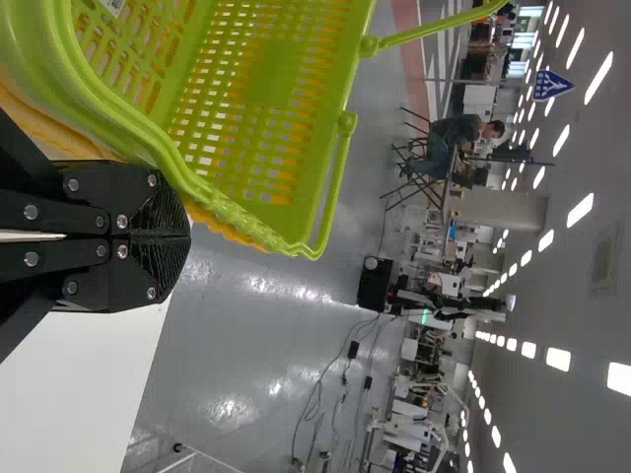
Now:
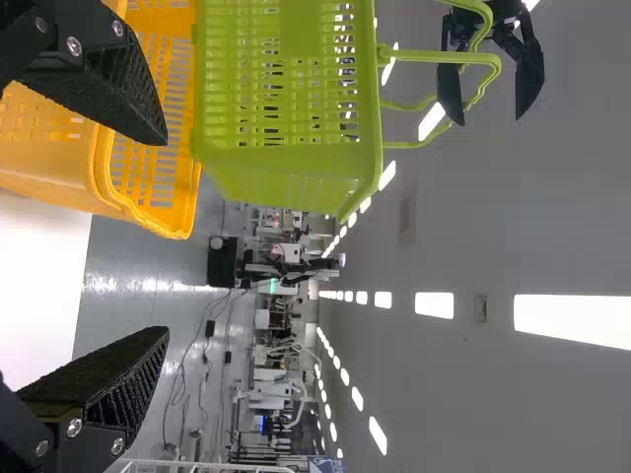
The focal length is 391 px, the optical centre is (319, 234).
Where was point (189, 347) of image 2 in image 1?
[330, 364]
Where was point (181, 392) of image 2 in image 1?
[316, 409]
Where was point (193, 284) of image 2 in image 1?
[342, 301]
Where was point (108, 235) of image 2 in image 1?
hidden
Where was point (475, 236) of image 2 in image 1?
out of view
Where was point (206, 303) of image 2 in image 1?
[353, 322]
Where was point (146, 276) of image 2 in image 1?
[296, 286]
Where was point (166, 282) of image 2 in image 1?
[315, 295]
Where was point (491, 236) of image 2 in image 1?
out of view
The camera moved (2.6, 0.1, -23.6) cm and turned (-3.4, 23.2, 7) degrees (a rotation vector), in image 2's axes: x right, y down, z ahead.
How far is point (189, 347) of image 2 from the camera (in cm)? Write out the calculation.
In image 1: (330, 364)
Lens distortion: small
Corrected for the turn = (330, 364) rotated by (3.4, -23.2, -7) degrees = (182, 354)
Parallax in x = 182 − 189 = -7 px, too small to triangulate
Estimated depth ≈ 390.3 cm
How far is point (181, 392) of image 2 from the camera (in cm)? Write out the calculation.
In image 1: (316, 409)
Lens distortion: small
Corrected for the turn = (316, 409) rotated by (3.4, -23.2, -7) degrees = (173, 403)
Parallax in y = 403 − 392 = 11 px
Pixels from centre = 403 − 234 = 169 px
Depth = (focal length × move down − pixels from centre × move ahead) ÷ parallax = (391 × 0.1 − 169 × (-23.6)) ÷ 11 = (39.1 − (-3988.4)) ÷ 11 = 4027.5 ÷ 11 = 366.1 cm
